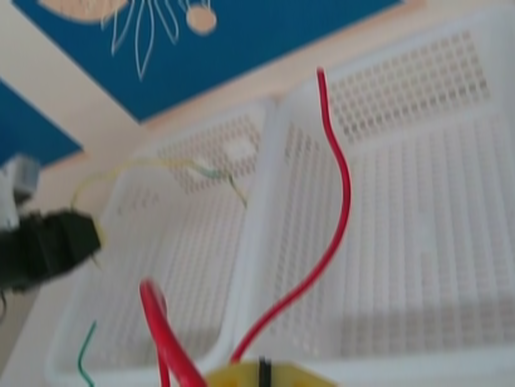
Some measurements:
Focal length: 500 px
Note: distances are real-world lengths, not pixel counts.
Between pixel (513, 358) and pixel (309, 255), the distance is 23.6 cm.
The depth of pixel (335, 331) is 46.6 cm.
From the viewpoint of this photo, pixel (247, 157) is 66.8 cm away.
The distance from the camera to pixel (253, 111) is 61.6 cm.
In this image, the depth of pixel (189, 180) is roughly 72.5 cm.
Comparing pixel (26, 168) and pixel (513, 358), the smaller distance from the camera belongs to pixel (513, 358).
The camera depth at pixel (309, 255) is 49.5 cm.
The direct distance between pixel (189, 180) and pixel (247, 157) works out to 10.8 cm.
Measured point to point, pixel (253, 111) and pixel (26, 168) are 27.0 cm apart.
